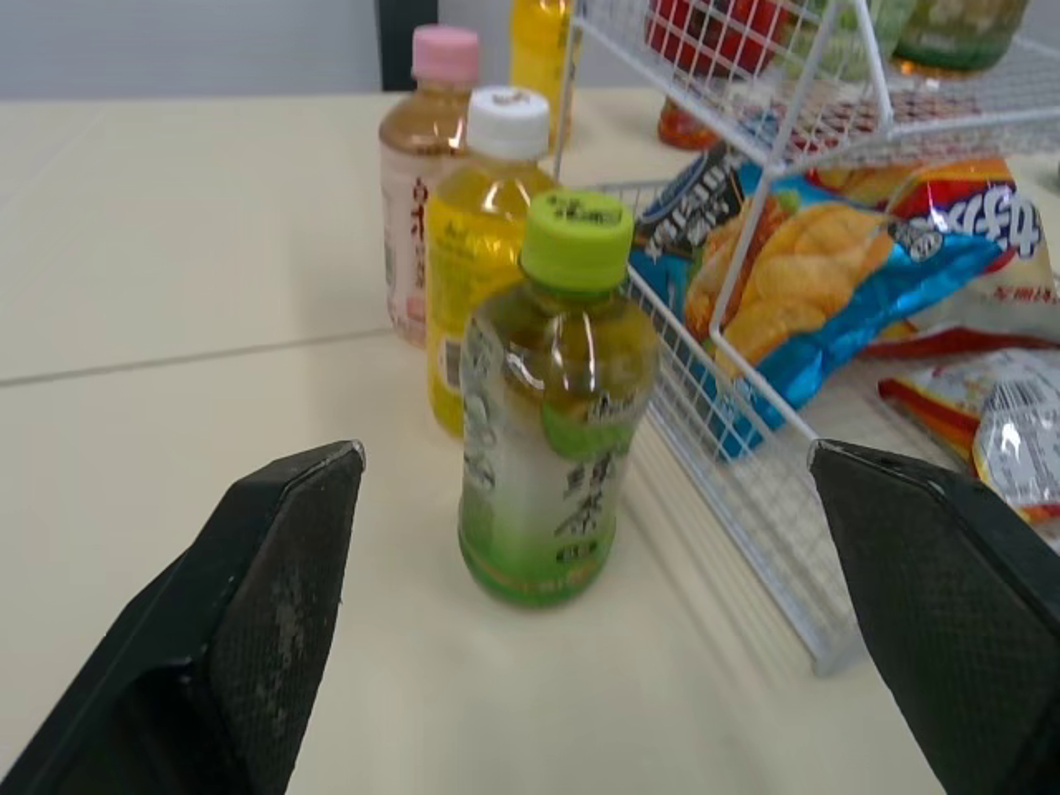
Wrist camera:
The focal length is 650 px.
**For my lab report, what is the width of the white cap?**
2.8 centimetres

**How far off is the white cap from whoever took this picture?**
22.1 centimetres

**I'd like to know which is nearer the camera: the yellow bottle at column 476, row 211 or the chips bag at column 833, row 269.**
The yellow bottle

